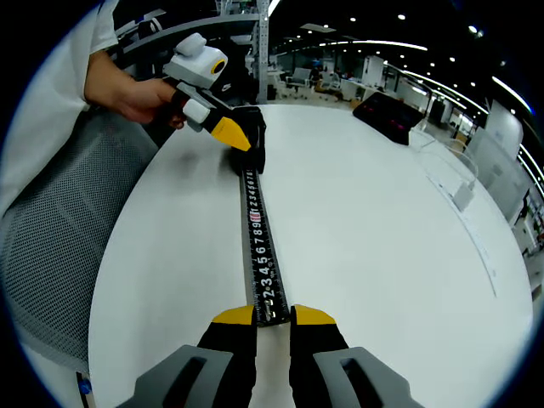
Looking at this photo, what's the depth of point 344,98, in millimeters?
3696
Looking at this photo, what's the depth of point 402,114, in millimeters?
366
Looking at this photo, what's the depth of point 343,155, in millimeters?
298
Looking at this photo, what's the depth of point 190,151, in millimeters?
303
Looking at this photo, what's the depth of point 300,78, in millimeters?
3909
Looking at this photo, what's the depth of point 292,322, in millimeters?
86
